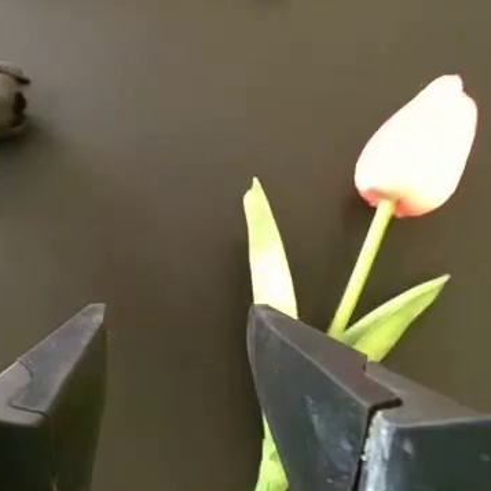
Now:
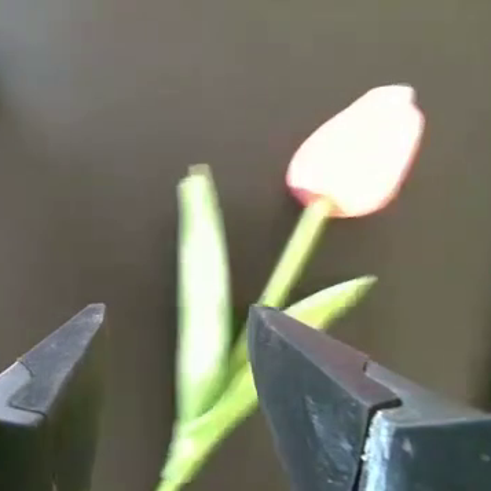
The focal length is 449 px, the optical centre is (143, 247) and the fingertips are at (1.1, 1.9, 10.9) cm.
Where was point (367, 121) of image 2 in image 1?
[427, 114]
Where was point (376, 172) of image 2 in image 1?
[440, 164]
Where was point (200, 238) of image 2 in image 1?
[263, 249]
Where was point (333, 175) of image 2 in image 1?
[399, 171]
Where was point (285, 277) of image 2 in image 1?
[359, 281]
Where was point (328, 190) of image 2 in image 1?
[398, 188]
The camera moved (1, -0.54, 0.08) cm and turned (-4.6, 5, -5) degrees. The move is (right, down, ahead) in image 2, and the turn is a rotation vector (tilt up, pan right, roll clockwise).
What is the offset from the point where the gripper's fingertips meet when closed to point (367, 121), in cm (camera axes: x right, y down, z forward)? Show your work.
In image 1: (427, 114)
Lens distortion: small
Corrected for the turn = (427, 114) rotated by (4.6, -5, 5) degrees = (393, 105)
Shift in x = 393 - 367 = 26 px
Pixels from centre = 393 - 143 = 250 px
Depth = (focal length × move right - pixels from centre × move ahead) / shift = (449 × 1 - 250 × 0.08) / 26 = (449 - 20) / 26 = 429 / 26 = 16.5 cm
Right of the camera = (x - centre x) × depth / focal length = (367 - 143) × 16.5 / 449 = 8.2 cm
Down from the camera = (y - centre y) × depth / focal length = (121 - 247) × 16.5 / 449 = -4.6 cm
From the fingertips = (right, down, depth) - fingertips = (8.2, -4.6, 16.5) - (1.1, 1.9, 10.9) = (7.1, -6.5, 5.6) cm
Is that point where the fingertips would close? no
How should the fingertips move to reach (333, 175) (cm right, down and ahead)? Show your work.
In image 1: (399, 171)
Lens distortion: small
Corrected for the turn = (399, 171) rotated by (4.6, -5, 5) degrees = (360, 158)
Shift in x = 360 - 333 = 27 px
Pixels from centre = 360 - 143 = 217 px
Depth = (focal length × move right - pixels from centre × move ahead) / shift = (449 × 1 - 217 × 0.08) / 27 = (449 - 17.36) / 27 = 431.64 / 27 = 16.0 cm
Right of the camera = (x - centre x) × depth / focal length = (333 - 143) × 16.0 / 449 = 6.8 cm
Down from the camera = (y - centre y) × depth / focal length = (175 - 247) × 16.0 / 449 = -2.6 cm
From the fingertips = (right, down, depth) - fingertips = (6.8, -2.6, 16.0) - (1.1, 1.9, 10.9) = (5.7, -4.5, 5.1) cm
Is that point where the fingertips would close? no
